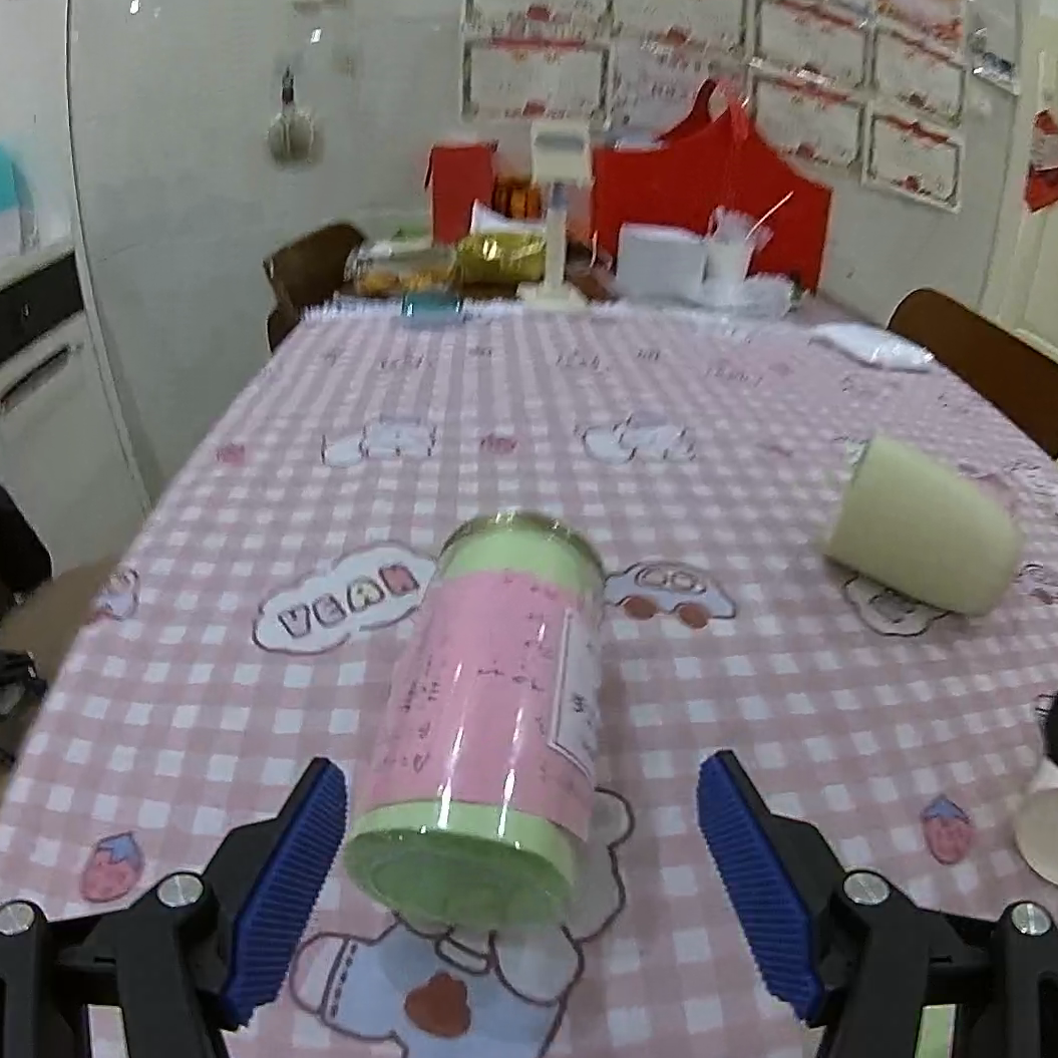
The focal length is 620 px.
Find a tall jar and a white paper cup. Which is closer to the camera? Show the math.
Tall jar: pixel (471, 810), depth ≈ 14.2 cm
White paper cup: pixel (923, 530), depth ≈ 26.2 cm
Comparison: 14.2 < 26.2
Answer: tall jar
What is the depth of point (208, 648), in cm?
26.0
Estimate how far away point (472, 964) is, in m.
0.168
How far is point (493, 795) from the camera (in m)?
0.146
